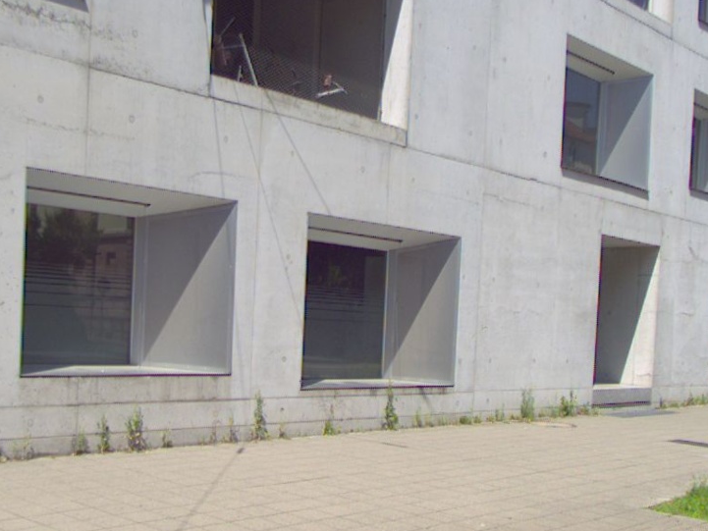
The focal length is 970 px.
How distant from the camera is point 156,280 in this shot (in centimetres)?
1076

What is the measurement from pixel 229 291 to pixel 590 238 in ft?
27.6

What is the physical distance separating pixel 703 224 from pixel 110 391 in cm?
1500

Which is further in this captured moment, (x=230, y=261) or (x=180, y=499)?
(x=230, y=261)

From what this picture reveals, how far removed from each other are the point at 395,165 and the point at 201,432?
4654mm

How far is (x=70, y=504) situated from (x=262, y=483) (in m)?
1.95

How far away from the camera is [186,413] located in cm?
1054

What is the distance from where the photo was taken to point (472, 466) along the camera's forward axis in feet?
33.5

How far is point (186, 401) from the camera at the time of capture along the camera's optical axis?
416 inches

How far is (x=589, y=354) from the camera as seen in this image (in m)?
17.5

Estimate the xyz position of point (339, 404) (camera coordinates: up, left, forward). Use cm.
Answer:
(-172, 20, 1247)

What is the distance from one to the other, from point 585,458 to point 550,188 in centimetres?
616

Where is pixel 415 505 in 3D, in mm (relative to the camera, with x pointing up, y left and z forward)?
(-1892, -498, 7906)

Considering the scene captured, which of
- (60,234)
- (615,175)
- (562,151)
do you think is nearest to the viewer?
(60,234)

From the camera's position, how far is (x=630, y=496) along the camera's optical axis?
904cm

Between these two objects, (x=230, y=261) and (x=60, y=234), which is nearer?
(x=230, y=261)

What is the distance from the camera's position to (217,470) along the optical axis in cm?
892

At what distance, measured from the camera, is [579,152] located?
67.3ft

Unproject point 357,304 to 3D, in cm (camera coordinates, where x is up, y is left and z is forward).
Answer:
(-54, -3, 1354)

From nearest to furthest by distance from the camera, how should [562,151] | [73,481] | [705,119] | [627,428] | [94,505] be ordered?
[94,505], [73,481], [627,428], [562,151], [705,119]

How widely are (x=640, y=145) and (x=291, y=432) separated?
10379 mm

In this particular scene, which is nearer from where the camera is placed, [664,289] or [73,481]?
[73,481]

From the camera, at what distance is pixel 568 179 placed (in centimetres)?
1686
